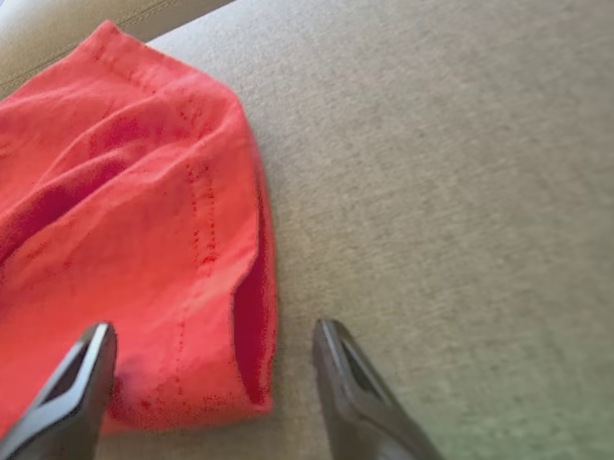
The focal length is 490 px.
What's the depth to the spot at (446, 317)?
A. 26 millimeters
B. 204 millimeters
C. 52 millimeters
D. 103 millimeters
D. 103 millimeters
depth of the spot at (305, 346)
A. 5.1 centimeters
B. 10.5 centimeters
B. 10.5 centimeters
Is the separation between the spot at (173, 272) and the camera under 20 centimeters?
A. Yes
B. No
A. Yes
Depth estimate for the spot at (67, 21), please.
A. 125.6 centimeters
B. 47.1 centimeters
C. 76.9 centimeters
B. 47.1 centimeters
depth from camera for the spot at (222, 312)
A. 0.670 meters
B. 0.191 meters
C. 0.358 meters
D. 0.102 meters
D. 0.102 meters
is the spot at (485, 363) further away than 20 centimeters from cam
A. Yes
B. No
B. No
